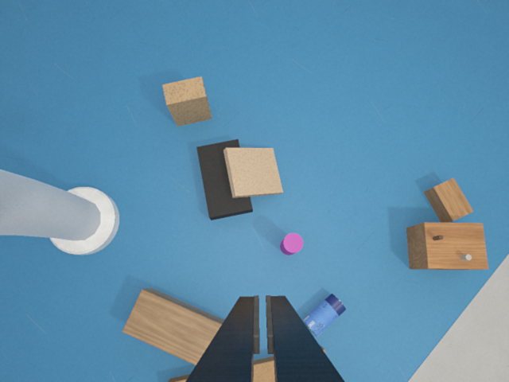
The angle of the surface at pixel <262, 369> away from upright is 90°.
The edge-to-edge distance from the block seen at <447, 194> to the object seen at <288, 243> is 19.3 centimeters.
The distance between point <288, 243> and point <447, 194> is 22.6 centimeters.
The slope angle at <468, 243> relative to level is 0°.
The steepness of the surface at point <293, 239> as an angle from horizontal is 0°.
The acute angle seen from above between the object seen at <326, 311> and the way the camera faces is 49°.
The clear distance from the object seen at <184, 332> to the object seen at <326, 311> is 9.1 centimeters.
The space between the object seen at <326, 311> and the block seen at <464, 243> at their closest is 10.4 centimeters.
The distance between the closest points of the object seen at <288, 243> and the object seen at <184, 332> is 11.2 centimeters.
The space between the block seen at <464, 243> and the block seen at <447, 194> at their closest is 0.6 centimeters.
